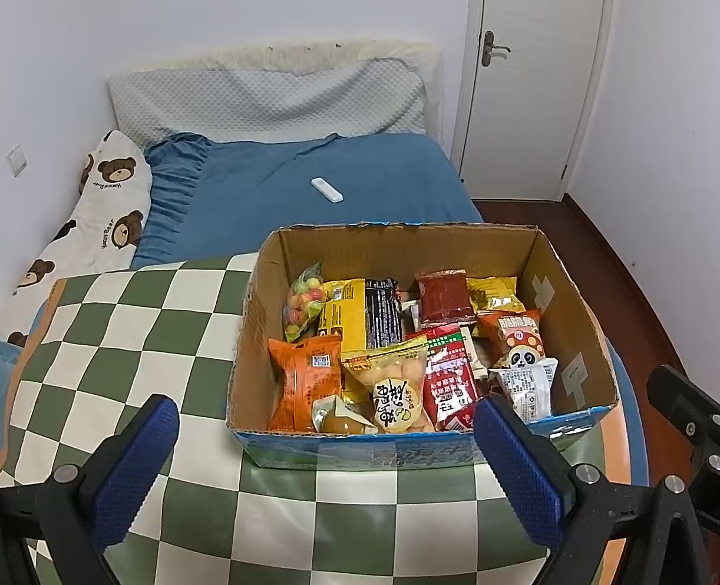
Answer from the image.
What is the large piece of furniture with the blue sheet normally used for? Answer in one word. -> Sleeping
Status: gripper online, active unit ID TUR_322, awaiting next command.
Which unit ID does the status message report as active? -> TUR_322
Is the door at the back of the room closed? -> Yes, it's closed.
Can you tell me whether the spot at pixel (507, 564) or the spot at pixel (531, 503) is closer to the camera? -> spot at pixel (531, 503)
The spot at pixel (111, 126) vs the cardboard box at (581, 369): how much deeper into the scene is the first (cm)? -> 92.5
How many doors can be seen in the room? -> There is one door.
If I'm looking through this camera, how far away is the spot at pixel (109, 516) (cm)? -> 5.5
